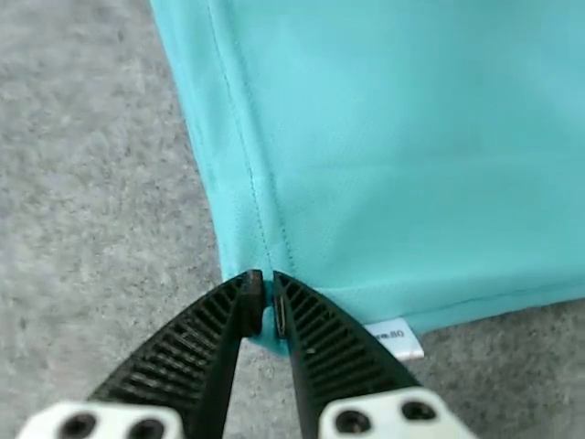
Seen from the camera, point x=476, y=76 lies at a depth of 15 centimetres.
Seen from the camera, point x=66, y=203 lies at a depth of 15 centimetres.
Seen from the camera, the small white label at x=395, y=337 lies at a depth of 13 centimetres.
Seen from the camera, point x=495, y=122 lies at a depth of 15 centimetres.
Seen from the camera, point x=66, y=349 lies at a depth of 16 centimetres.
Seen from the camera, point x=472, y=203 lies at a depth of 15 centimetres.
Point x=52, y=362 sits 16 centimetres from the camera.
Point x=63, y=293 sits 16 centimetres from the camera.
